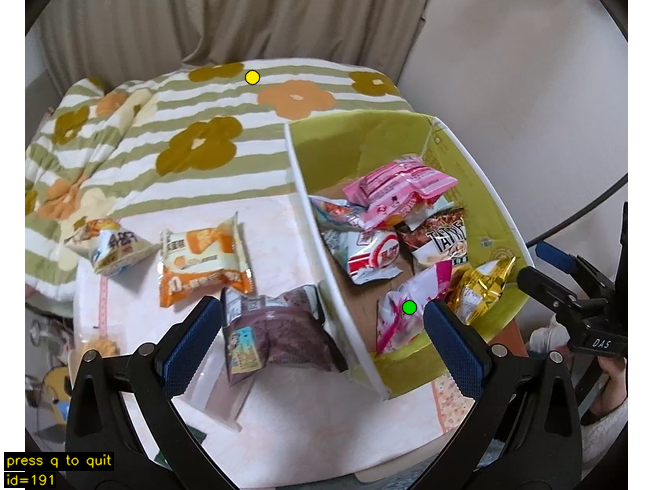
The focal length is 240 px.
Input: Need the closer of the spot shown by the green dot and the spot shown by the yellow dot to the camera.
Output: spot shown by the green dot
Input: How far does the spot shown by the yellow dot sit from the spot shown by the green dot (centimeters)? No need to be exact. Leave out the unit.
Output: 104
